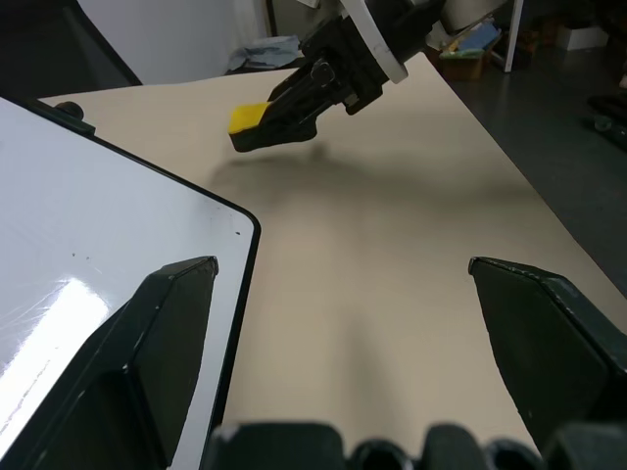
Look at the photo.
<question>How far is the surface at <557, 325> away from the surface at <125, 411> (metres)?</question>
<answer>Approximately 0.074 metres.</answer>
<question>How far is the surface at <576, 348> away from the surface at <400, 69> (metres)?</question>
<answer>Approximately 0.215 metres.</answer>
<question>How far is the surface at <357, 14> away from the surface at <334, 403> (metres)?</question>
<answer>Approximately 0.206 metres.</answer>
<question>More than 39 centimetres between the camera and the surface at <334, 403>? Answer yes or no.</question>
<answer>No.</answer>
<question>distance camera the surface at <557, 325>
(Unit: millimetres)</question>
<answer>Estimated at 68 millimetres.</answer>
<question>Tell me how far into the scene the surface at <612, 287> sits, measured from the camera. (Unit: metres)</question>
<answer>The depth is 0.194 metres.</answer>
